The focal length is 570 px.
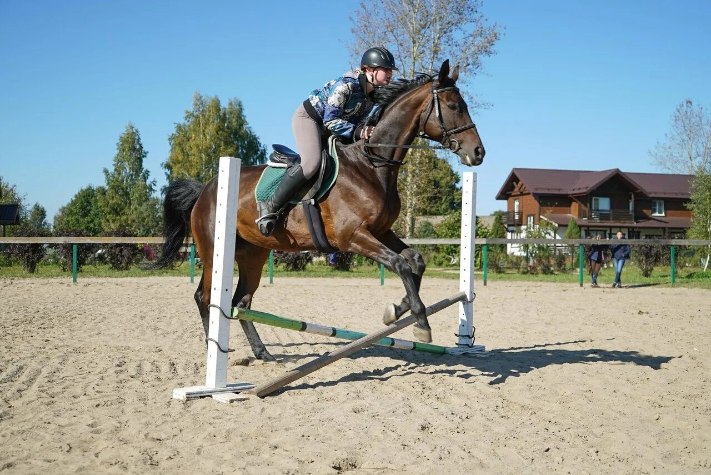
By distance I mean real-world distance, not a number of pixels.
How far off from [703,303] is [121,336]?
11404 millimetres

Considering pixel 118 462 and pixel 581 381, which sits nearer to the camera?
pixel 118 462

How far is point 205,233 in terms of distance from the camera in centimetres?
619

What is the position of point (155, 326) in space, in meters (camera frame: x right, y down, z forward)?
(-2.89, 1.29, 8.29)

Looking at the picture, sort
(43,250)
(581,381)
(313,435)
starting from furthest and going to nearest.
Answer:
(43,250) → (581,381) → (313,435)

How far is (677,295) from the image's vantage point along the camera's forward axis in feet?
46.3

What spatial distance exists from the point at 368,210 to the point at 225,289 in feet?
4.62

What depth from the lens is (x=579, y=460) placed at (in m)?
3.34

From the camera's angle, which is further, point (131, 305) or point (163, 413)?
point (131, 305)

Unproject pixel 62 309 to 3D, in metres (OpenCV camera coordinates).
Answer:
(-5.02, 1.23, 9.80)

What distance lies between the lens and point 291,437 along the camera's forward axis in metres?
3.56

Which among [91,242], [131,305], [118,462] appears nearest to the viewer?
[118,462]

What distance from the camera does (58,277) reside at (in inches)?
666

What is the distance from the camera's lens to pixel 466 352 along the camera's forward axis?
652cm

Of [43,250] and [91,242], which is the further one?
[43,250]

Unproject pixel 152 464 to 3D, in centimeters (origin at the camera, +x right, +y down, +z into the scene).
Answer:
(-109, 122, 308)

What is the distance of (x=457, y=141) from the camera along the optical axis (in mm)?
4969

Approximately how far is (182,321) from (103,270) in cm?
1260

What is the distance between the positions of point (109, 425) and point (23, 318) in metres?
5.99

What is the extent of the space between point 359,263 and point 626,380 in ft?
63.4

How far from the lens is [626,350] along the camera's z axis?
7.12 m

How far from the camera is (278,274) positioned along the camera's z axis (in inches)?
782

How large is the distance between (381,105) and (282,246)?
5.62ft
